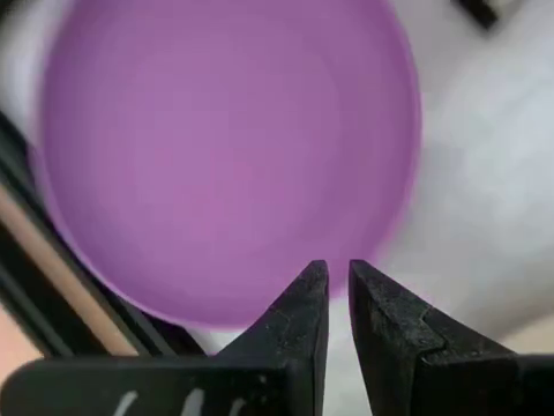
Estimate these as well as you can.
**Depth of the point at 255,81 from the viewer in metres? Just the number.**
0.206

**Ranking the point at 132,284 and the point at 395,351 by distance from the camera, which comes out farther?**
point at 132,284

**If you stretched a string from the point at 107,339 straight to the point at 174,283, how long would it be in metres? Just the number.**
0.063

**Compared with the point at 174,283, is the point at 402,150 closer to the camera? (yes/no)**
yes

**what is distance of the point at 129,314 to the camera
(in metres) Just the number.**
0.236

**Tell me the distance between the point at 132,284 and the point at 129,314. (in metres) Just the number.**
0.020

